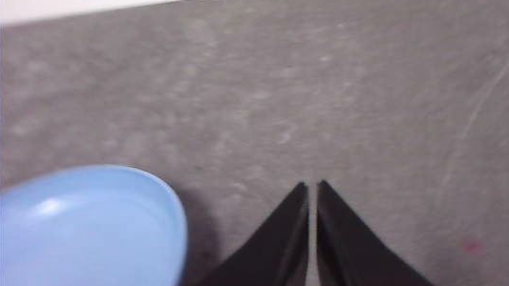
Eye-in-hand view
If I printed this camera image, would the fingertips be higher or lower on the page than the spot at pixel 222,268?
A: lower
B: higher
B
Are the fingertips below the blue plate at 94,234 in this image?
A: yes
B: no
B
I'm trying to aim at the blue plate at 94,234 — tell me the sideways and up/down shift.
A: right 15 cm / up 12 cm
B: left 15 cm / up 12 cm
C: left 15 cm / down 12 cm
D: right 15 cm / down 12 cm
C
